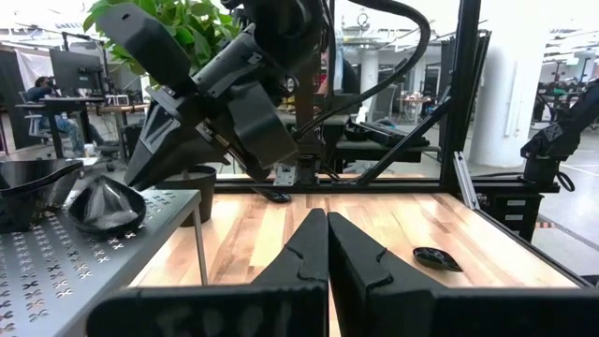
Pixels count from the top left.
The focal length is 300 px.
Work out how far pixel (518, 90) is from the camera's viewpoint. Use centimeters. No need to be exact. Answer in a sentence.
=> The estimated depth of pixel (518, 90) from the camera is 288 cm.
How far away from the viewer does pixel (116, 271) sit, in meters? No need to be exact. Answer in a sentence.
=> Pixel (116, 271) appears at a camera distance of 0.18 m.
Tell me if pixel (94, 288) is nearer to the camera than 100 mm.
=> nope
